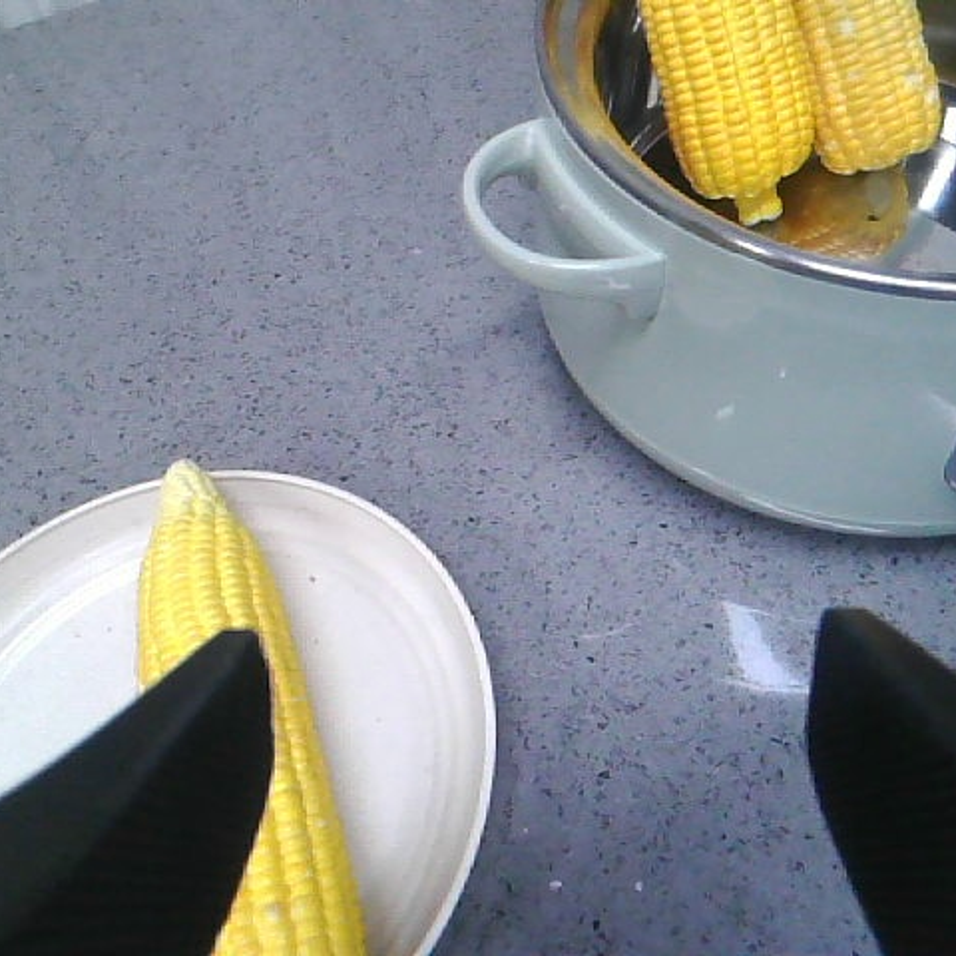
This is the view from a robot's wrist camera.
gripper tip distance to the white plate located at (32, 642)	27.8 cm
the corn located at (731, 60) L/R of the gripper	right
the corn located at (731, 60) approach depth from the jaw tips	25.1 cm
